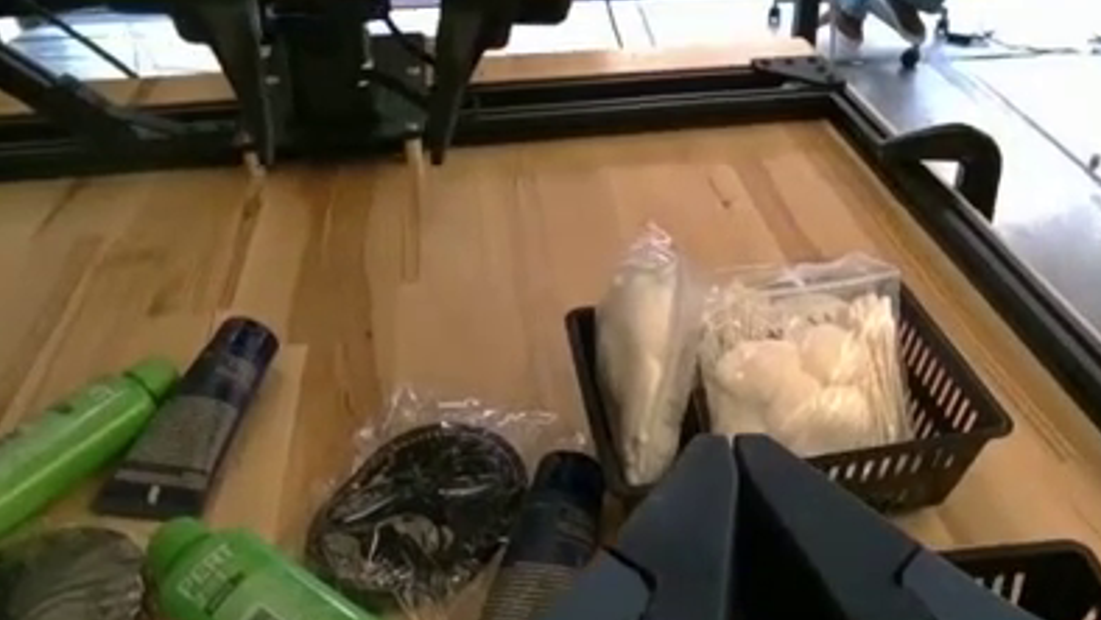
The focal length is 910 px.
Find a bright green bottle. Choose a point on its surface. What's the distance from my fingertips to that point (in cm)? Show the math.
Where the fingertips would meet: pixel (745, 465), depth ≈ 10.9 cm
Bright green bottle: pixel (4, 487), depth ≈ 35.0 cm
Forward = object depth − fingertip depth = 35.0 − 10.9 = 24.1 cm
Right of the fingertips ≈ -26.6 cm
Down from the fingertips ≈ 5.0 cm
Distance = √(forward² + right² + down²) = √(24.1² + (-26.6)² + 5.0²) = 36.2 cm
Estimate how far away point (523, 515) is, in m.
0.345
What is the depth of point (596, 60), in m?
0.771
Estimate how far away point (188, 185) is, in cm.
60.2
